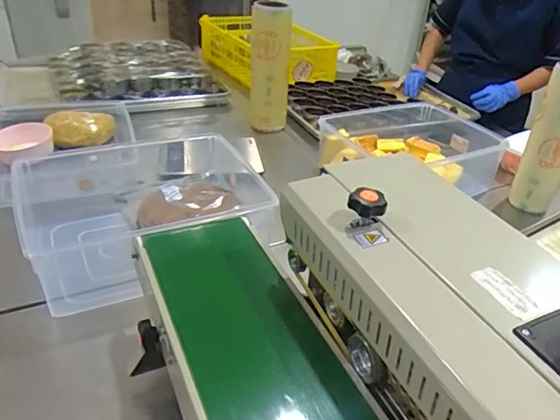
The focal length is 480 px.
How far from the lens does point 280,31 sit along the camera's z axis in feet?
3.854

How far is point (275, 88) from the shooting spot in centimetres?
124.1

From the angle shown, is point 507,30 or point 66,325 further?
point 507,30

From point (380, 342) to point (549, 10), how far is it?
1.450m

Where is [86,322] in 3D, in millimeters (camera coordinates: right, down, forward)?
(-265, 156, 698)

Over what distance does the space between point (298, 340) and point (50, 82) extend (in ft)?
3.796

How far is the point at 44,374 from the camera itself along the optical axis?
639mm

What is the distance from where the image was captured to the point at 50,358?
658mm

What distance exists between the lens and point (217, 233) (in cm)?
65.0

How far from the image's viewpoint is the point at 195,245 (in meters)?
0.632

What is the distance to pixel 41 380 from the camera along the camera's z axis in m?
0.632

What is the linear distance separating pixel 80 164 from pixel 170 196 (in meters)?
0.169

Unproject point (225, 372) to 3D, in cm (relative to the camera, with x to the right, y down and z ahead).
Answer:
(-5.9, 17.9, 54.2)

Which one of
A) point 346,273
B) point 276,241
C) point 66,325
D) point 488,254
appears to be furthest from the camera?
point 276,241

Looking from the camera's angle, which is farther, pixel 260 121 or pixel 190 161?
pixel 260 121

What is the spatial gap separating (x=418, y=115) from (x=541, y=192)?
0.433 metres

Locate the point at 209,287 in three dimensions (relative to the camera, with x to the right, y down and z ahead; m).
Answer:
(-0.083, 0.092, 0.588)

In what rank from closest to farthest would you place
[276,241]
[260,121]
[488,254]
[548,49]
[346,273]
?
[346,273]
[488,254]
[276,241]
[260,121]
[548,49]

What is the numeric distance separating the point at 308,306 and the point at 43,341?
36.9 cm

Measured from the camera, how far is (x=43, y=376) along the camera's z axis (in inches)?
25.06

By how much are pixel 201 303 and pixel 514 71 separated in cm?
138.6

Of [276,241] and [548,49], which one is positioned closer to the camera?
[276,241]

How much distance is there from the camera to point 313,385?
51.3 cm
